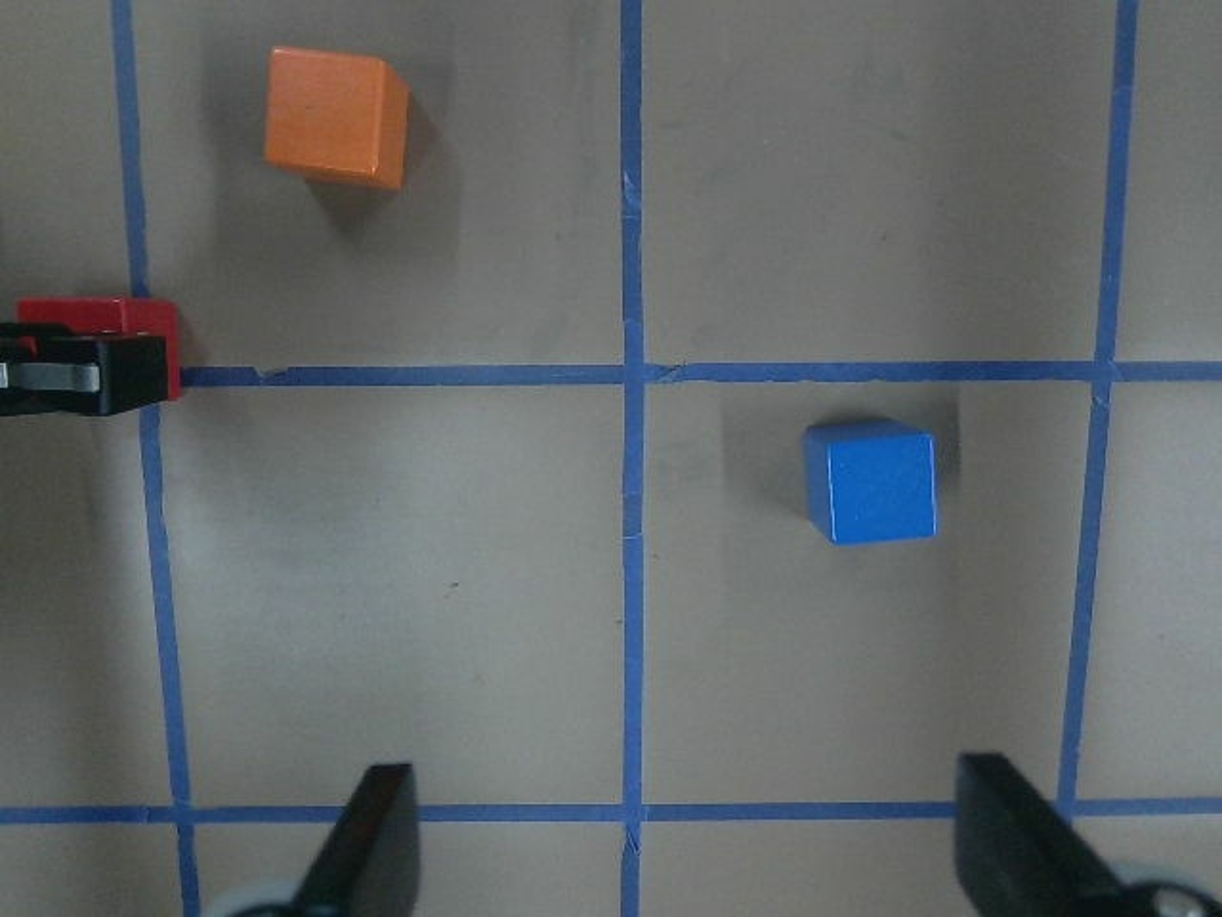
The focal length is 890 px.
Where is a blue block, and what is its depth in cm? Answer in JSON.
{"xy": [871, 478], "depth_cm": 40.3}
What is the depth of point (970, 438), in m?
0.451
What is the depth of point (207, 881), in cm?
48.8
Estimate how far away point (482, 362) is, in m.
0.444
